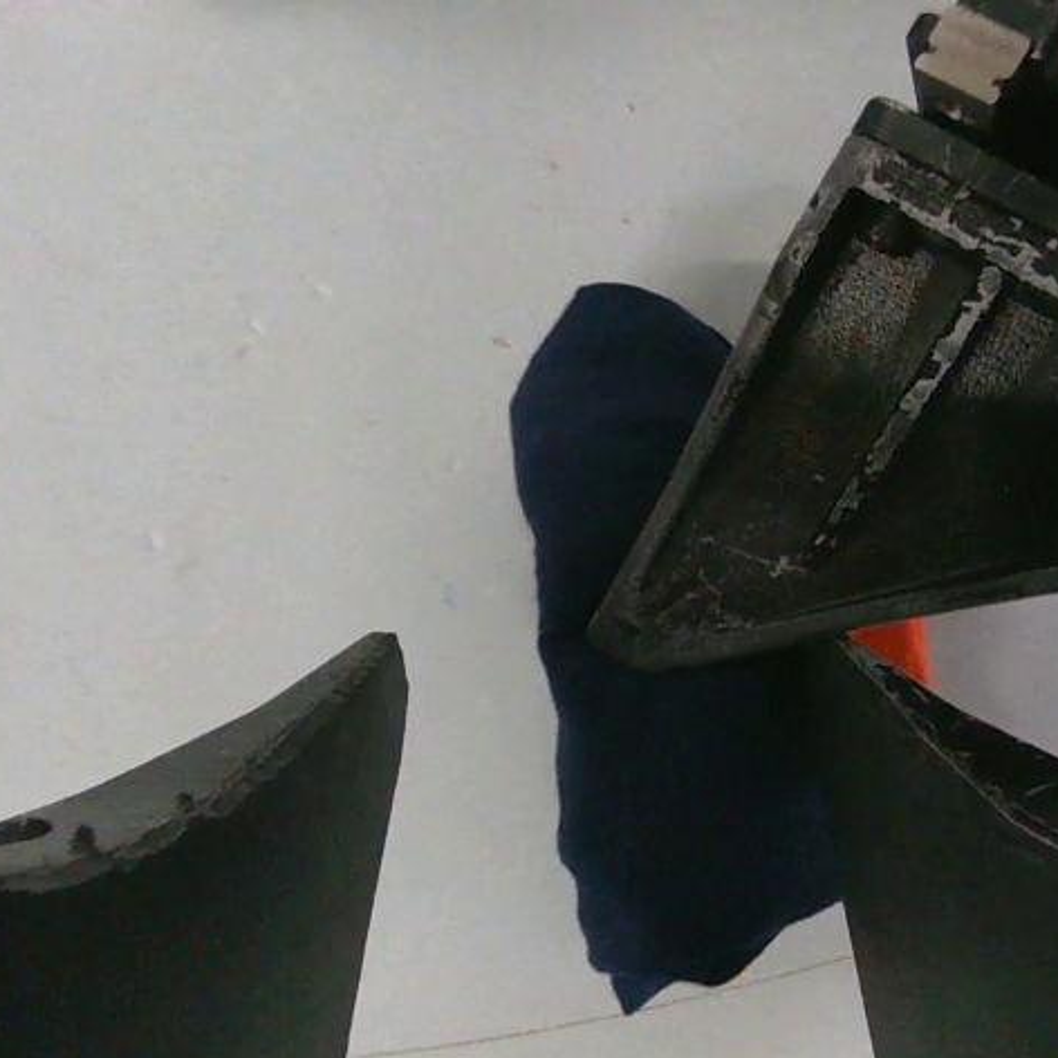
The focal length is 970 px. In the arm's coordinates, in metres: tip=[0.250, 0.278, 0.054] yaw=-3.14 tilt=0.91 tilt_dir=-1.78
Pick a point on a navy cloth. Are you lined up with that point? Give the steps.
Navy cloth: pixel (662, 763)
Where the gripper would land if lowered straight down: (551, 630)
Error right in the image ≈ 0.007 m
Error up in the image ≈ -0.017 m
Image right, in the arm's axes = (cos(yaw), sin(yaw)) = (cos(-3.14), sin(-3.14)) = (-1.000, -0.002)
Image up, in the arm's axes = (-sin(yaw), cos(yaw)) = (0.002, -1.000)
Move = error right * image right + error up * image up = 0.007 * (-1.000, -0.002) + (-0.017) * (0.002, -1.000) = (-0.007, 0.017) m
Target = tip + move = (0.250, 0.278) + (-0.007, 0.017) = (0.243, 0.295) m
Length of the move = sqrt((-0.007)^2 + 0.017^2) = 0.018 m
Lined up (within 0.02 m)? 0.018 < 0.02, so yes
